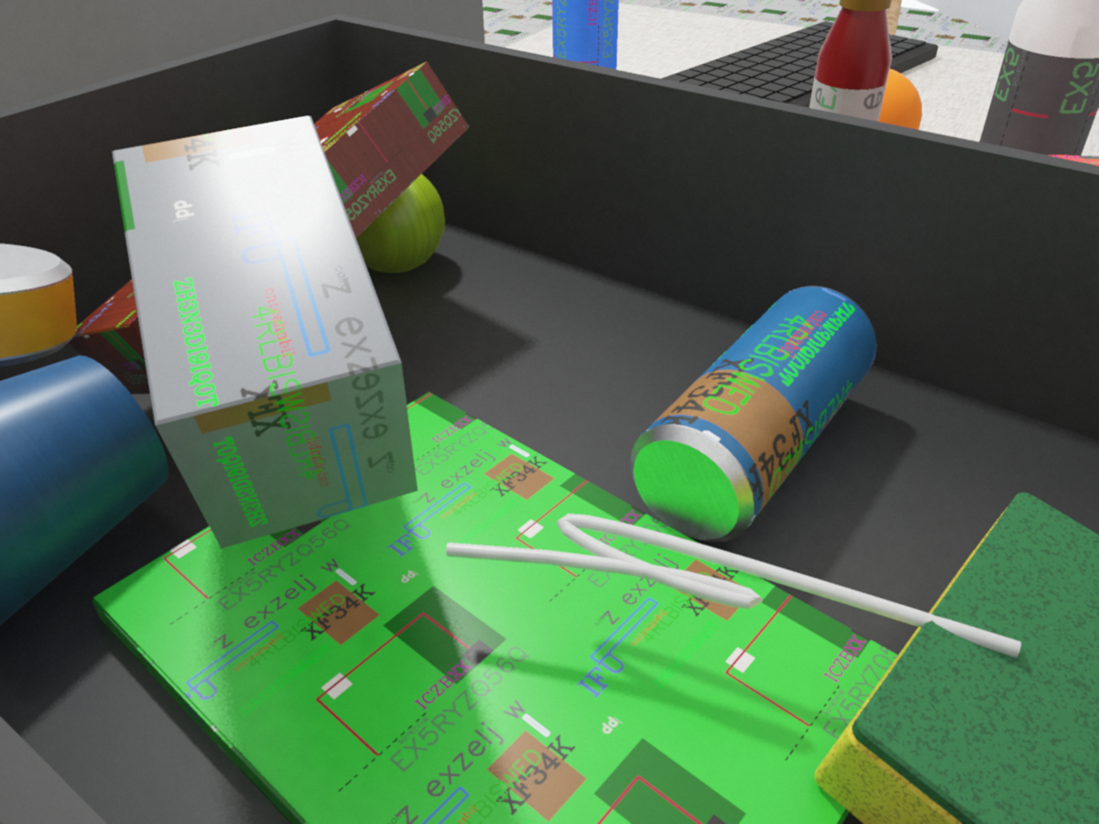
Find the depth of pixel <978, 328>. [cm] Approximately 40.8 centimetres
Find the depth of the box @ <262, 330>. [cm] Approximately 24.7 centimetres
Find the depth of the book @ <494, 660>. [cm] Approximately 29.5 centimetres
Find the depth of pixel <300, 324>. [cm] Approximately 24.9 centimetres
